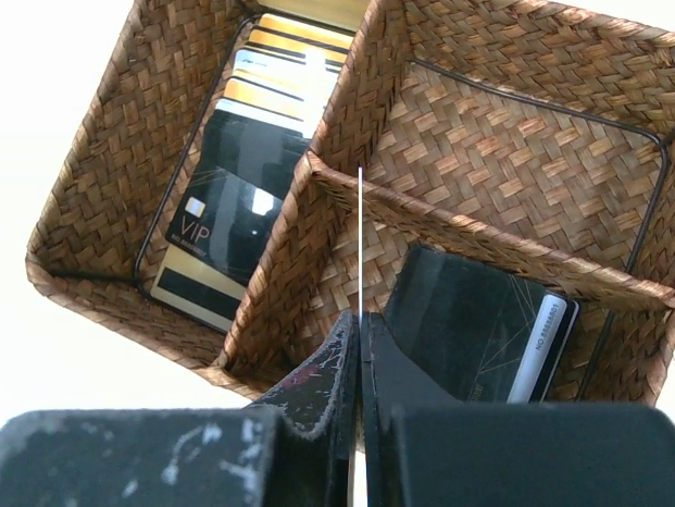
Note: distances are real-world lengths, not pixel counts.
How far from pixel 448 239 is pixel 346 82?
0.086 meters

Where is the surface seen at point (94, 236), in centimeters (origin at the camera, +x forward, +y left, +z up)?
(25.1, 12.4, 0.9)

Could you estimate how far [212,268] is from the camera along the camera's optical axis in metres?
0.278

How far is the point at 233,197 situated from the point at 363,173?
0.076m

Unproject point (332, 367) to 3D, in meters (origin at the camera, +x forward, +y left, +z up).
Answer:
(0.098, 0.001, -0.024)

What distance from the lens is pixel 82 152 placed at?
227 millimetres

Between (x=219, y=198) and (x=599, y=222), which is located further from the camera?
(x=219, y=198)

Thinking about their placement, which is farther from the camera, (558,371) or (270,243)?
(558,371)

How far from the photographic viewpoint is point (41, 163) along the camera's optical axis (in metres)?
0.325

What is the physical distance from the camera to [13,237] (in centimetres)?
32.2

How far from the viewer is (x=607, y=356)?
215 millimetres

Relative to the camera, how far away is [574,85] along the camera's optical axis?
0.736ft

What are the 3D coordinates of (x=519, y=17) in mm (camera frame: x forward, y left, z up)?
(192, -77, 100)

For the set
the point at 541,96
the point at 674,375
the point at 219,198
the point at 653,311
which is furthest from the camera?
the point at 219,198

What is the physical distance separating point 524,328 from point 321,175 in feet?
0.413

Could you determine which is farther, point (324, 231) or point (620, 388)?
point (324, 231)

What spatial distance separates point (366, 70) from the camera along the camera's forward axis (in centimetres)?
21.7

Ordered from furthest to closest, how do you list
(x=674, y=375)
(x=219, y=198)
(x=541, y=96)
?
(x=219, y=198) → (x=541, y=96) → (x=674, y=375)

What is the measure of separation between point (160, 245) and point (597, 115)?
25.7 centimetres

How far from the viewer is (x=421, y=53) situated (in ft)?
0.859

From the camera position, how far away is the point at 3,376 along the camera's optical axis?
1.017 feet

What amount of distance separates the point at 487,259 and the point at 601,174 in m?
0.079

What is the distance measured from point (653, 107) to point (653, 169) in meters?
0.035
